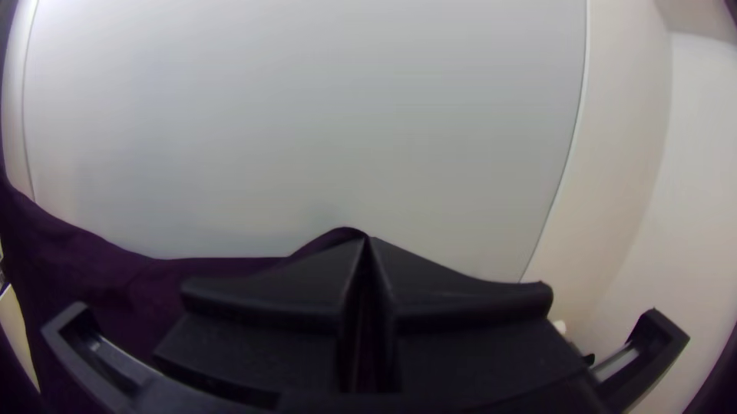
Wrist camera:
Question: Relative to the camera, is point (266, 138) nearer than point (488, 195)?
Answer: Yes

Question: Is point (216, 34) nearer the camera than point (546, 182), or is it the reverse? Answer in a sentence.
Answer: Between point (546, 182) and point (216, 34), the nearer to the camera turns out to be point (216, 34).

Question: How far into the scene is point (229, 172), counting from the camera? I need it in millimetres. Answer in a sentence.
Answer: Judging by eye, point (229, 172) is 460 mm from the camera.

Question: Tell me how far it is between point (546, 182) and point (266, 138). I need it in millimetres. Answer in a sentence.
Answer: The estimated distance from point (266, 138) to point (546, 182) is 680 mm.

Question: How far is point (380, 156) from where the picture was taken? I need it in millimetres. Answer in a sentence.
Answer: The distance between the camera and point (380, 156) comes out to 496 mm.

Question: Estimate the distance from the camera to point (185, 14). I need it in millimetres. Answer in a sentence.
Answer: Point (185, 14) sits 345 mm from the camera.

